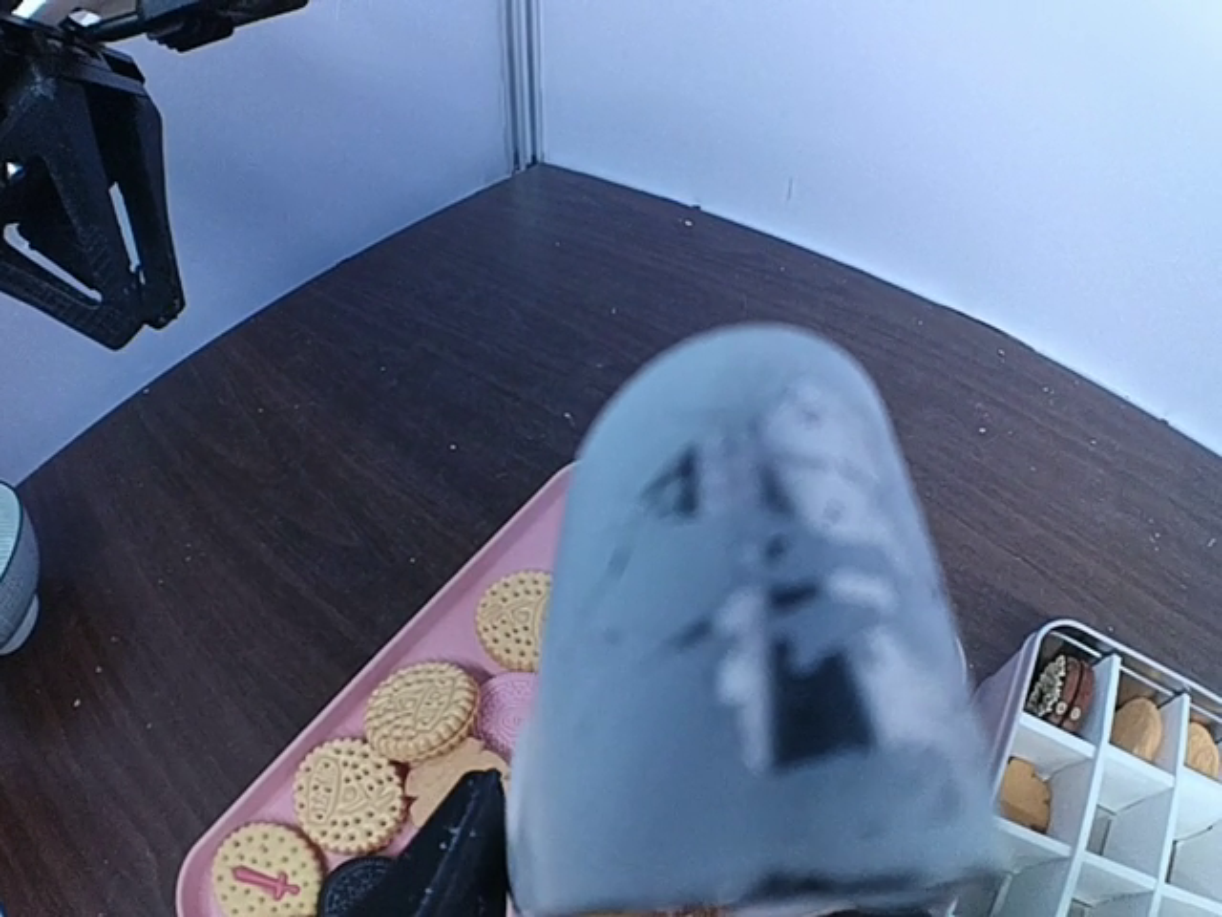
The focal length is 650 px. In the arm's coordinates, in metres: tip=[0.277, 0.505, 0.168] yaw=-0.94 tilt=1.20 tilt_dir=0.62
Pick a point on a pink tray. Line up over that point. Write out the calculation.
Pink tray: pixel (440, 631)
Spot straight below the gripper: (624, 898)
Gap right in the image ≈ -0.081 m
Gap up in the image ≈ 0.111 m
Image right, in the arm's axes = (cos(yaw), sin(yaw)) = (cos(-0.94), sin(-0.94)) = (0.590, -0.808)
Image up, in the arm's axes = (-sin(yaw), cos(yaw)) = (0.808, 0.590)
Move = gap right × image right + gap up × image up = -0.081 × (0.590, -0.808) + 0.111 × (0.808, 0.590) = (0.042, 0.131) m
New position = tip + move = (0.277, 0.505) + (0.042, 0.131) = (0.319, 0.636) m
Distance to move = √(0.042² + 0.131²) = 0.138 m
Lined up already (within 0.02 m)? 0.138 ≥ 0.02, so no
